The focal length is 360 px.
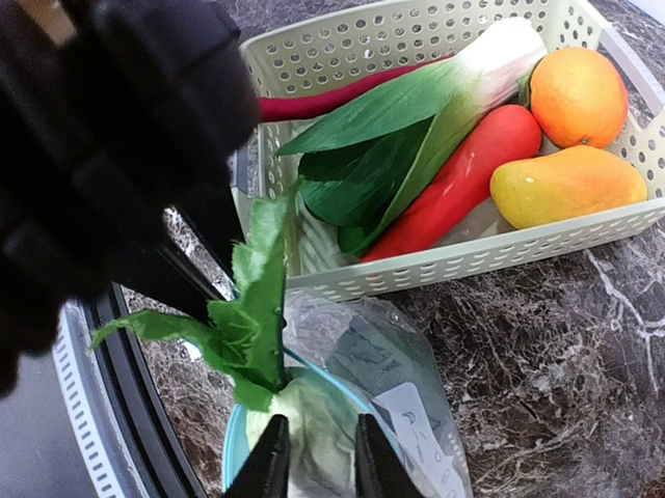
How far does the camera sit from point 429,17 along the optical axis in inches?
9.48

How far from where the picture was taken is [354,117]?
0.20 meters

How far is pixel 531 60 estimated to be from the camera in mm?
214

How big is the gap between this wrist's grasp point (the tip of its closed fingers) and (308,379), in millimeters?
17

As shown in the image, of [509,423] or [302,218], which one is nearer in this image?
[509,423]

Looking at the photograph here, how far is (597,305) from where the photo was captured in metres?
0.19

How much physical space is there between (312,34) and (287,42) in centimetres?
2.2

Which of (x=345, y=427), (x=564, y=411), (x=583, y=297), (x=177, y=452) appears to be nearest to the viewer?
(x=345, y=427)

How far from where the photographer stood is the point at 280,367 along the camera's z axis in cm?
9.8

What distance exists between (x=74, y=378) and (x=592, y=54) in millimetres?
516

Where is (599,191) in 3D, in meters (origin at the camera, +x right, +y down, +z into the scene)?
(0.163, -0.034, 0.165)

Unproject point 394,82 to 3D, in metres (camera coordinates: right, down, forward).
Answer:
(0.046, -0.108, 0.210)

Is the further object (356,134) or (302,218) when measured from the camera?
(302,218)

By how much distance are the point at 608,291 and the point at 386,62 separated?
0.873 ft

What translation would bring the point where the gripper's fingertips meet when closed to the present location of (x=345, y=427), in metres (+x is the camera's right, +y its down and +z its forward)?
(0.006, 0.000, 0.001)

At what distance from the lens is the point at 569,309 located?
197 mm

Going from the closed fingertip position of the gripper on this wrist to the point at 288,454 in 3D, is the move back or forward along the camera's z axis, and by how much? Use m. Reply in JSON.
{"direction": "back", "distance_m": 0.018}

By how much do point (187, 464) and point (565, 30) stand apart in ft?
1.57

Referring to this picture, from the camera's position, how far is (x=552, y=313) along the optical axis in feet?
0.66

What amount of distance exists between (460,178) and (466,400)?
0.14 m

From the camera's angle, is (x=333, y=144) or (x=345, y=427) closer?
(x=345, y=427)

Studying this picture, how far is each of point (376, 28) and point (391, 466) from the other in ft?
0.98

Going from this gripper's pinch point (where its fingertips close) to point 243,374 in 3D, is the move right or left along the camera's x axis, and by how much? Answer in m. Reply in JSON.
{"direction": "left", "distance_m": 0.022}

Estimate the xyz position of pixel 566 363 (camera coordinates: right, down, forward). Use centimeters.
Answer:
(15.9, 7.4, 18.7)

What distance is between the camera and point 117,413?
10.15 inches

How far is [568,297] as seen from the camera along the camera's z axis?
200 millimetres

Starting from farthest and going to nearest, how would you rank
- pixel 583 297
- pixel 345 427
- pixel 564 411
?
pixel 583 297, pixel 564 411, pixel 345 427
